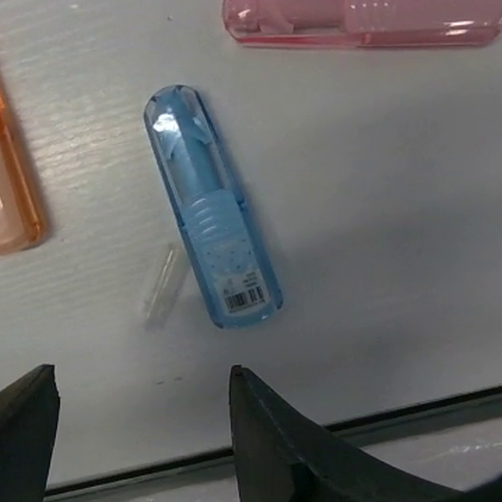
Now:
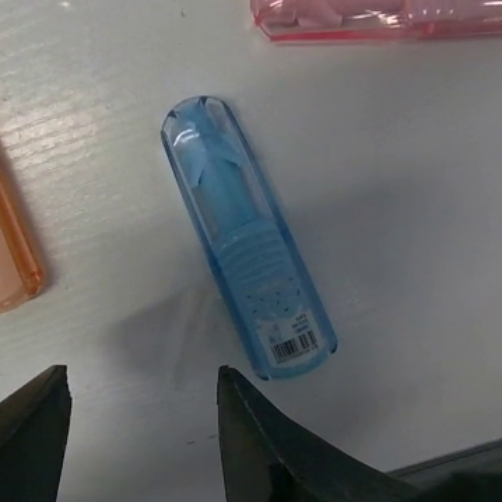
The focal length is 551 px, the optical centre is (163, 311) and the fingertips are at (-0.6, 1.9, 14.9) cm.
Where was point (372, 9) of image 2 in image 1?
[318, 20]
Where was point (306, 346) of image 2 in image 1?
[255, 299]
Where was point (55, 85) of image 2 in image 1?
[63, 72]
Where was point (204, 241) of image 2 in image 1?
[174, 204]
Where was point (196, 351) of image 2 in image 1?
[166, 300]
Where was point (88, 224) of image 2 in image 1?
[83, 186]
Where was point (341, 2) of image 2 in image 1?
[293, 13]
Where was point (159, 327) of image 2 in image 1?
[136, 277]
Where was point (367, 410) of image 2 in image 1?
[309, 362]
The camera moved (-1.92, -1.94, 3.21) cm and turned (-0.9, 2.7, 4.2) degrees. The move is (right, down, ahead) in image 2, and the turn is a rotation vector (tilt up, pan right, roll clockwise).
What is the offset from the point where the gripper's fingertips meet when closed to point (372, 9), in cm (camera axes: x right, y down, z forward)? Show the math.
In image 1: (318, 20)
Lens distortion: small
Corrected for the turn = (318, 20) rotated by (0.9, -2.7, -4.2) degrees = (270, 3)
Disparity in x = 270 − 372 = -102 px
Pixels from centre = 270 − 163 = 107 px
Depth = (focal length × move right − pixels from centre × move ahead) / disparity = (551 × (-1.92) − 107 × 3.21) / (-102) = (-1057.92 − 343.47) / (-102) = -1401.39 / (-102) = 13.7 cm
Right of the camera = (x − centre x) × depth / focal length = (372 − 163) × 13.7 / 551 = 5.2 cm
Down from the camera = (y − centre y) × depth / focal length = (9 − 311) × 13.7 / 551 = -7.5 cm
Offset = (right, down, depth) − fingertips = (5.2, -7.5, 13.7) − (-0.6, 1.9, 14.9) = (5.8, -9.4, -1.2) cm
Between the fingers? no
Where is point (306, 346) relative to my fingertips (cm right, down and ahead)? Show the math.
In image 1: (255, 299)
Lens distortion: small
Corrected for the turn = (255, 299) rotated by (0.9, -2.7, -4.2) degrees = (227, 285)
Disparity in x = 227 − 306 = -79 px
Pixels from centre = 227 − 163 = 64 px
Depth = (focal length × move right − pixels from centre × move ahead) / disparity = (551 × (-1.92) − 64 × 3.21) / (-79) = (-1057.92 − 205.44) / (-79) = -1263.36 / (-79) = 16.0 cm
Right of the camera = (x − centre x) × depth / focal length = (306 − 163) × 16.0 / 551 = 4.2 cm
Down from the camera = (y − centre y) × depth / focal length = (346 − 311) × 16.0 / 551 = 1.0 cm
Offset = (right, down, depth) − fingertips = (4.2, 1.0, 16.0) − (-0.6, 1.9, 14.9) = (4.8, -0.9, 1.1) cm
Between the fingers? maybe
